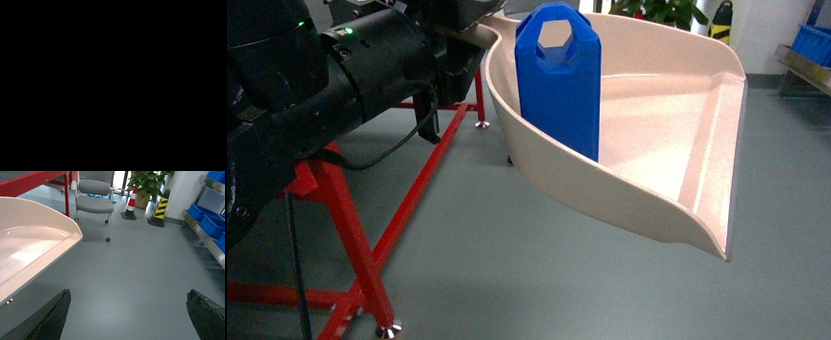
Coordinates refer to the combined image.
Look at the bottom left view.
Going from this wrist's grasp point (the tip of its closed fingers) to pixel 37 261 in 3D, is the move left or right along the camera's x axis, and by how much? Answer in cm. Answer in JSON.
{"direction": "left", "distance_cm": 13.6}

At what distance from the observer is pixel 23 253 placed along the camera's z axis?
0.251 m

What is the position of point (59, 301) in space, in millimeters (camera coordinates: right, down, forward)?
(-32, 25, 83)

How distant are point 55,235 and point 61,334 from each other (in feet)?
0.797

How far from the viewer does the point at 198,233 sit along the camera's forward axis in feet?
6.842

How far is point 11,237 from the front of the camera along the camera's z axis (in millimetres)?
269

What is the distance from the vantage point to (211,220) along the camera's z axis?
6.329 feet

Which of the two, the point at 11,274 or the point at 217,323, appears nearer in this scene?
the point at 217,323

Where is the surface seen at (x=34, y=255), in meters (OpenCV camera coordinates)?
(-0.143, -0.005, 0.252)

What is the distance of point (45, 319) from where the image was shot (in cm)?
7.0

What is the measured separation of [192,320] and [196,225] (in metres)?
2.458

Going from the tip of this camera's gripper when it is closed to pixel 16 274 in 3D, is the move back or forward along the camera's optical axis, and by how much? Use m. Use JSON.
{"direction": "forward", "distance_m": 0.107}

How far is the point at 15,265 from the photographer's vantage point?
0.230 meters

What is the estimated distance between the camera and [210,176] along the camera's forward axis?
212.1 cm

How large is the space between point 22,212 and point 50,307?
0.896 ft

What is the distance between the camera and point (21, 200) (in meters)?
0.286

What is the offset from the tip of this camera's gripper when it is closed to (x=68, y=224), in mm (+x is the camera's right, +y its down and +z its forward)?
(-105, -93, 191)

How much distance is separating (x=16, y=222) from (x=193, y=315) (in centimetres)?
32.6

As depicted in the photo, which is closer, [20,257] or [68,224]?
[20,257]

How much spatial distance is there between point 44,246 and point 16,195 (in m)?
0.899

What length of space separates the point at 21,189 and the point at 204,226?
2.210 meters

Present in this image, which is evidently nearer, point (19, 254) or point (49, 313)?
point (49, 313)

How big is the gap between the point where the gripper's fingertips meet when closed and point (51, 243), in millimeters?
225

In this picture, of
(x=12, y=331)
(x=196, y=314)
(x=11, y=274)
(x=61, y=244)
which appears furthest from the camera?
(x=61, y=244)

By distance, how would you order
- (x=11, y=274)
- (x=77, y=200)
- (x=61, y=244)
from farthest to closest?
1. (x=77, y=200)
2. (x=61, y=244)
3. (x=11, y=274)

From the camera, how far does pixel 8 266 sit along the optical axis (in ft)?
0.747

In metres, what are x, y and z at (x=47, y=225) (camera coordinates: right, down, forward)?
(-0.142, -0.068, 0.298)
